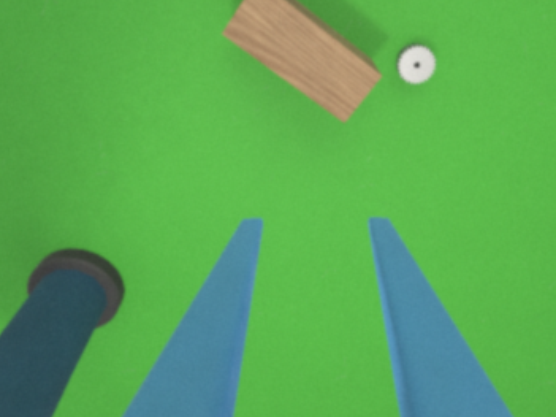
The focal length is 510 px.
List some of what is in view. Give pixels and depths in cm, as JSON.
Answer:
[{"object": "block", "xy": [301, 48], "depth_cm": 36.8}, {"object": "gear", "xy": [415, 62], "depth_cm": 43.0}]

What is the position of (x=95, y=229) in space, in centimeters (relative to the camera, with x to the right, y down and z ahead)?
(-17.7, 2.0, 51.8)

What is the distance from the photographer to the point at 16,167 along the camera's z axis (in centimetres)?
49.0

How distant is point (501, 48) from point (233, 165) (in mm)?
257

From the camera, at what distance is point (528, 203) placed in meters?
0.49

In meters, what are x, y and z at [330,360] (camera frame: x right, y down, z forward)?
(0.060, 0.173, 0.588)

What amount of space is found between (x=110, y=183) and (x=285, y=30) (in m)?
0.23

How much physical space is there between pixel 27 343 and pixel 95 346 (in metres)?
0.18

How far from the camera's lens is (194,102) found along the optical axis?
455 mm

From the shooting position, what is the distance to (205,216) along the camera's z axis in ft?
1.66

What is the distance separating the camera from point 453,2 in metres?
0.41

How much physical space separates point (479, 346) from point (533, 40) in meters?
0.34

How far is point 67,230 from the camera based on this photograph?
0.52 meters

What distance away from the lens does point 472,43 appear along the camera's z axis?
421mm

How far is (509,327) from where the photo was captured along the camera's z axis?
1.832ft
